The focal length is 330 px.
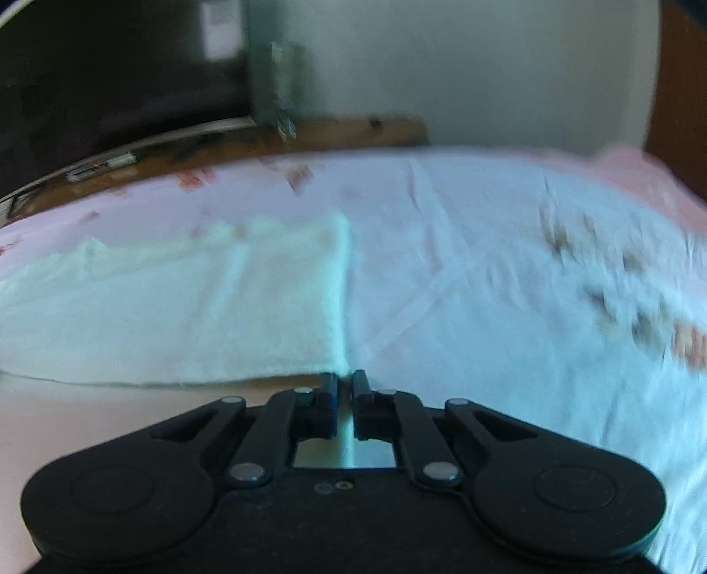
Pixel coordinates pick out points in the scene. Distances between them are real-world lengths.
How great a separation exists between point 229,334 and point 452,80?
114.4cm

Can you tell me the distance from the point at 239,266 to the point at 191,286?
39mm

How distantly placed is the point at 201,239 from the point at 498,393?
268mm

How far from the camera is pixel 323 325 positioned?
184 mm

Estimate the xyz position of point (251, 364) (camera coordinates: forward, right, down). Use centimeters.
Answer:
(15.6, -4.6, 3.2)

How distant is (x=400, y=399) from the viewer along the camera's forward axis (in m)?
0.095

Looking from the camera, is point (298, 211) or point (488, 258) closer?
point (488, 258)

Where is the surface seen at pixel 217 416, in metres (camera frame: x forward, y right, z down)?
(0.080, -0.034, 0.031)

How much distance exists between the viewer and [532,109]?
95.5cm

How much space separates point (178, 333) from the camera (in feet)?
0.613

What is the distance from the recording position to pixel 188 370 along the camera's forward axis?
0.542 feet

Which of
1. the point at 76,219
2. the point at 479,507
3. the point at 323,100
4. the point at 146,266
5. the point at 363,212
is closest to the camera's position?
the point at 479,507

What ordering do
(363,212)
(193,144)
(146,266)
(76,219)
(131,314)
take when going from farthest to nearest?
1. (193,144)
2. (76,219)
3. (363,212)
4. (146,266)
5. (131,314)

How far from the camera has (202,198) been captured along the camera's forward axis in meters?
0.352

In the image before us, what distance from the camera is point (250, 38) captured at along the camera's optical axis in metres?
0.616

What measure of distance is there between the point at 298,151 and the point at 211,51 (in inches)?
14.95

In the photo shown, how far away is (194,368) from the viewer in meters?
0.166

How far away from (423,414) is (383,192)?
30.1 cm

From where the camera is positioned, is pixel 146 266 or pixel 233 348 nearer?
pixel 233 348

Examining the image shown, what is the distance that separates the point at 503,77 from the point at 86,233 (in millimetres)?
1284

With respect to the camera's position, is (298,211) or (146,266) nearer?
(146,266)

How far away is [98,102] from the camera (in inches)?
24.57

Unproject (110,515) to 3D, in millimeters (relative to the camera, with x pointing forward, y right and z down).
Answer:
(35, -39, 36)
